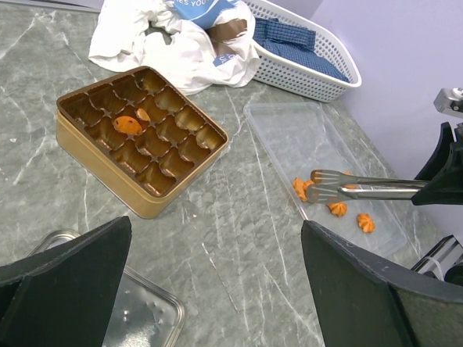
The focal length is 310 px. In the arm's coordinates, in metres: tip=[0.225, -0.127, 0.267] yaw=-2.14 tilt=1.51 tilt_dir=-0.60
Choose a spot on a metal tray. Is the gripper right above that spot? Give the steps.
Metal tray: pixel (147, 318)
Where the gripper would land: (122, 325)
Offset right in the picture ≈ 0.026 m
Offset up in the picture ≈ 0.011 m
Picture right, in the arm's axes = (cos(yaw), sin(yaw)) = (cos(-2.14), sin(-2.14)) = (-0.539, -0.842)
Picture up, in the arm's axes = (-sin(yaw), cos(yaw)) = (0.842, -0.539)
Move = offset right × picture right + offset up × picture up = 0.026 × (-0.539, -0.842) + 0.011 × (0.842, -0.539) = (-0.005, -0.028) m
Target = tip + move = (0.225, -0.127) + (-0.005, -0.028) = (0.220, -0.155) m
Distance to move = √((-0.005)² + (-0.028)²) = 0.028 m
Lined up (within 0.02 m)? 0.028 ≥ 0.02, so no
